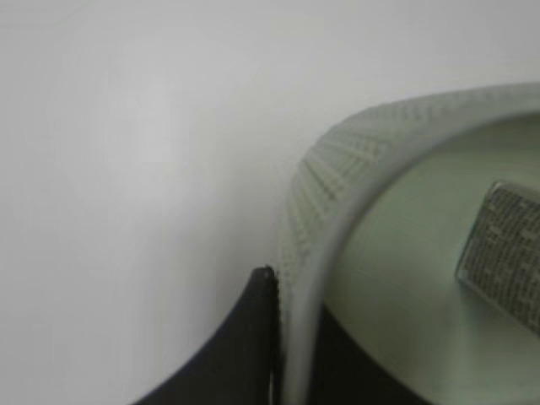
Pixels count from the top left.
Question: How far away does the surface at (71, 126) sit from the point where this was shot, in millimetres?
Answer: about 253 millimetres

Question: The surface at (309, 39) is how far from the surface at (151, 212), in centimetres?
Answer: about 15 centimetres

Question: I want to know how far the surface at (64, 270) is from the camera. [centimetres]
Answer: about 26 centimetres

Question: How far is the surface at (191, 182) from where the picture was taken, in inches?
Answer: about 10 inches

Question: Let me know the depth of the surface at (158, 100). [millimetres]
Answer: about 259 millimetres

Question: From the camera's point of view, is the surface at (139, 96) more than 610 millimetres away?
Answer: no

